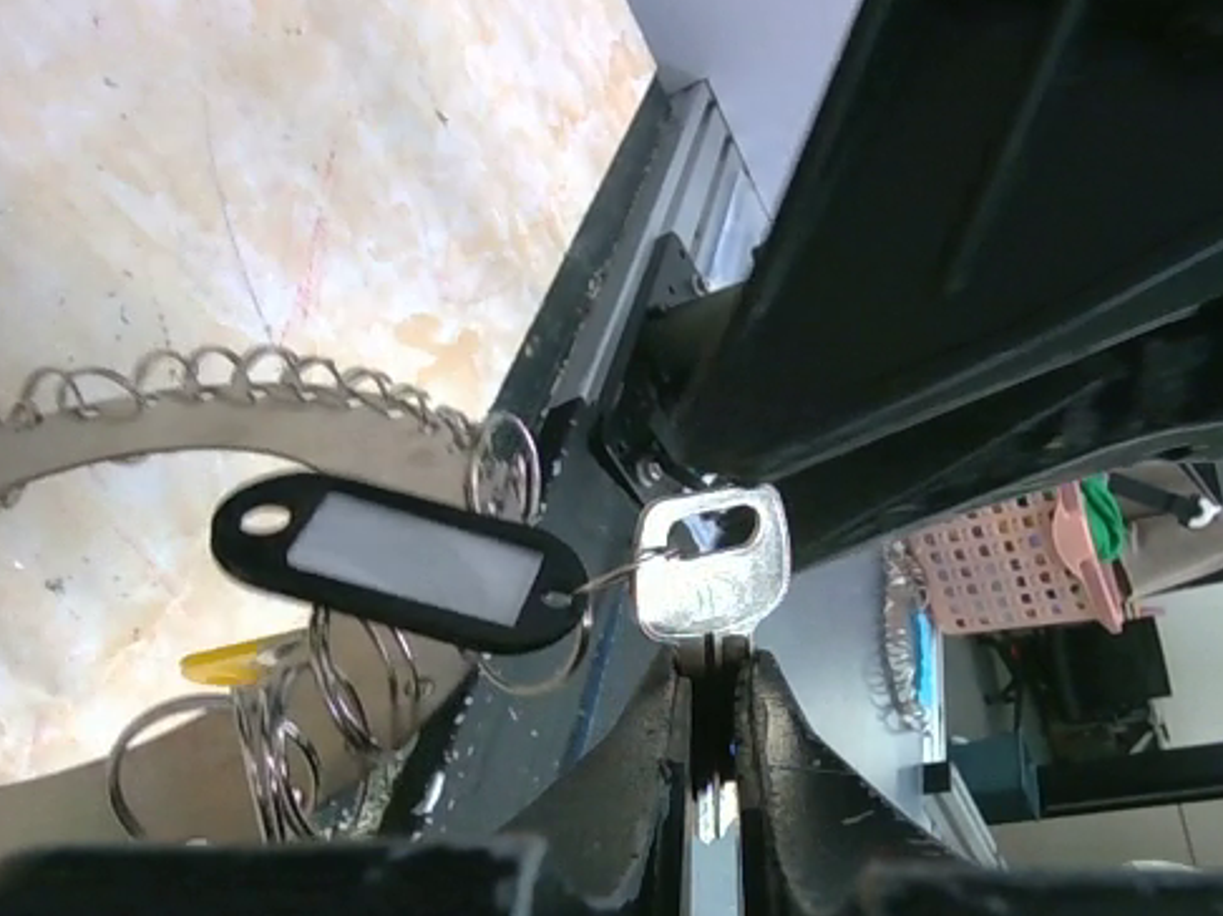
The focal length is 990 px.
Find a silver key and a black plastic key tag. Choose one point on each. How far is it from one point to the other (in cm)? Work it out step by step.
Silver key: pixel (718, 592), depth ~ 12.8 cm
Black plastic key tag: pixel (361, 549), depth ~ 12.6 cm
Difference across the image ~ 4.6 cm
Depth difference = 12.8 - 12.6 = 0.2 cm
Straight-line distance = sqrt(difference across the image**2 + depth difference**2) = sqrt(4.6**2 + 0.2**2) = 4.6 cm
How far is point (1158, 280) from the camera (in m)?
0.115
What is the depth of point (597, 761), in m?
0.099
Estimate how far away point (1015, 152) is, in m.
0.122
